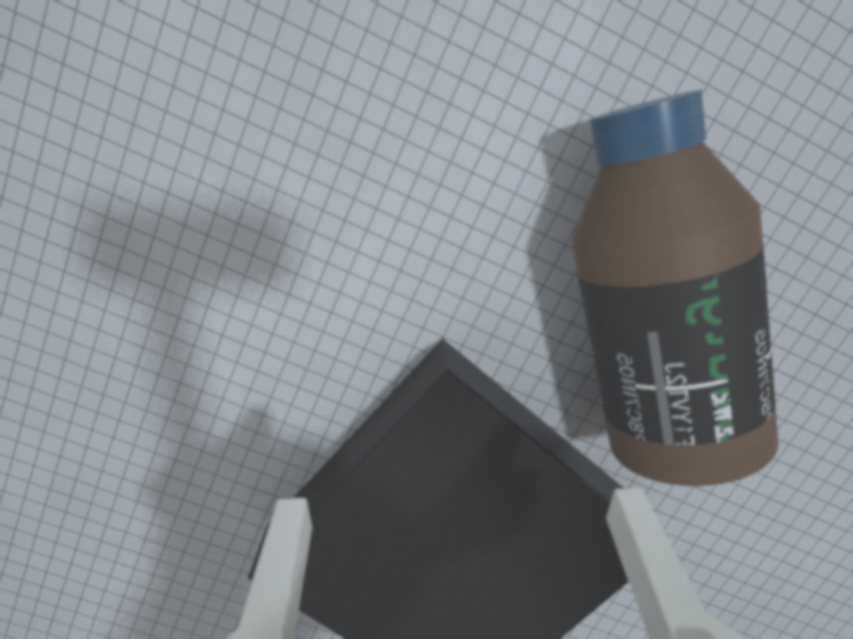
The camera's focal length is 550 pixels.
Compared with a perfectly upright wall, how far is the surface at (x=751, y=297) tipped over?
61°
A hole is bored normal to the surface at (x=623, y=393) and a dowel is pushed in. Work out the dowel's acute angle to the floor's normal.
62°
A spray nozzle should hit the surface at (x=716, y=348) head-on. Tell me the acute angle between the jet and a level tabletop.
90°
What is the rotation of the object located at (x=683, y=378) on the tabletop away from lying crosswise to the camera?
75°
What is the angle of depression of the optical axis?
72°
